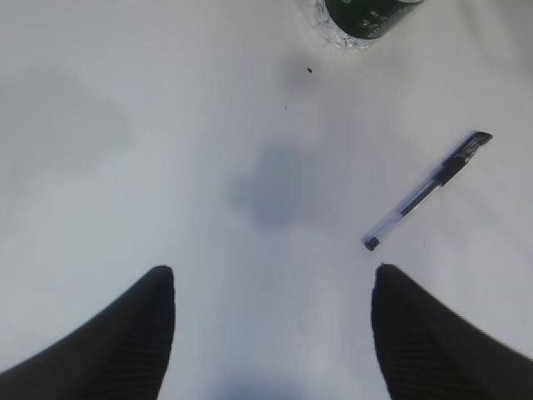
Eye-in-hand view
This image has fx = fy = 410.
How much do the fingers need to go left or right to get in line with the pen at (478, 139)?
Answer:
right: 17.8 cm
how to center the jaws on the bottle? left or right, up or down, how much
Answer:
right: 5.4 cm, then up: 7.5 cm
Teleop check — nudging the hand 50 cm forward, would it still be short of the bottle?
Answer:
no
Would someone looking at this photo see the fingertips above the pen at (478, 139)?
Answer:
no
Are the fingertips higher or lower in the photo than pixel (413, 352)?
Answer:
higher
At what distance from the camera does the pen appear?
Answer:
~35.5 cm
